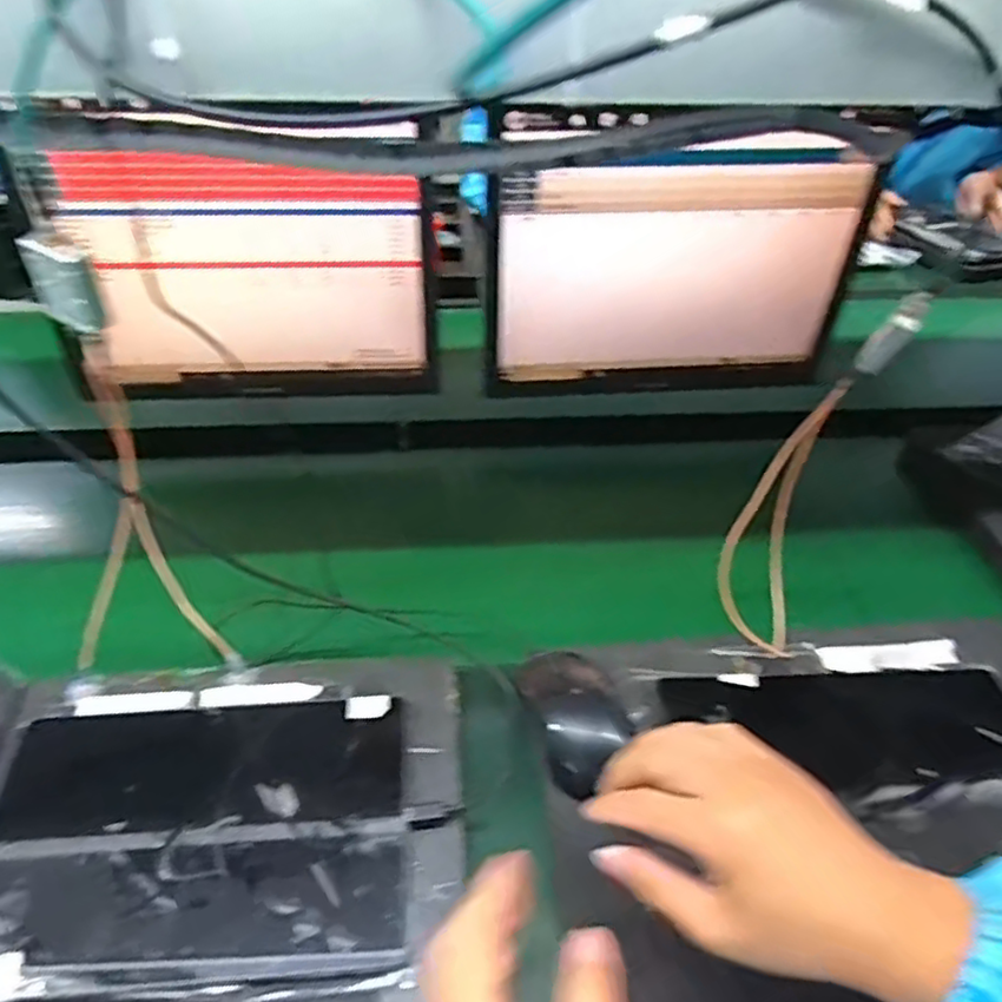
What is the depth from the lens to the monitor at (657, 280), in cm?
75.3
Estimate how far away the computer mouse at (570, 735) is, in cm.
52.6
